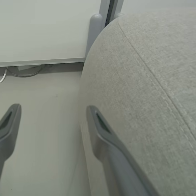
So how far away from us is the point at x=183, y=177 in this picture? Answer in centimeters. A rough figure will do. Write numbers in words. thirteen centimetres
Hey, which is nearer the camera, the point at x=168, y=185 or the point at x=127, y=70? the point at x=168, y=185
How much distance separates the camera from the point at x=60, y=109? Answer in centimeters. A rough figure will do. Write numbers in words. fifty-six centimetres
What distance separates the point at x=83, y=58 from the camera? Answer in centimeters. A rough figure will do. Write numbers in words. sixty-six centimetres
